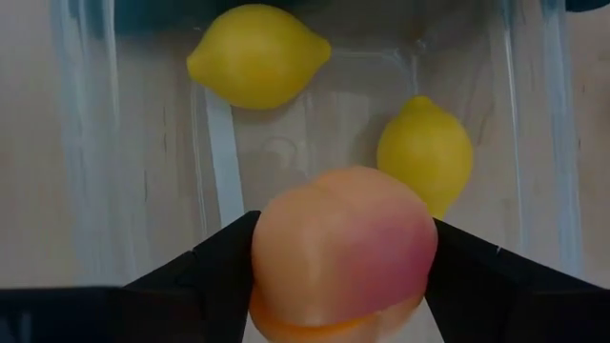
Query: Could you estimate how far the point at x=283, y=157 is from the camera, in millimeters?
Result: 163mm from the camera.
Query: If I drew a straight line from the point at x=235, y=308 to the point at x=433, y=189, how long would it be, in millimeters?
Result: ~99mm
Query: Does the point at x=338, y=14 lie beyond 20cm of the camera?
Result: no
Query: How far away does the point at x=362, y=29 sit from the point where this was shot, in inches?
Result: Depth: 6.8in.
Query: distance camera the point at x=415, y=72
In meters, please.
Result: The camera is 0.179m from the point at x=415, y=72.
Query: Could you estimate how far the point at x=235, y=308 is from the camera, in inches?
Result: It's roughly 3.1in from the lens.
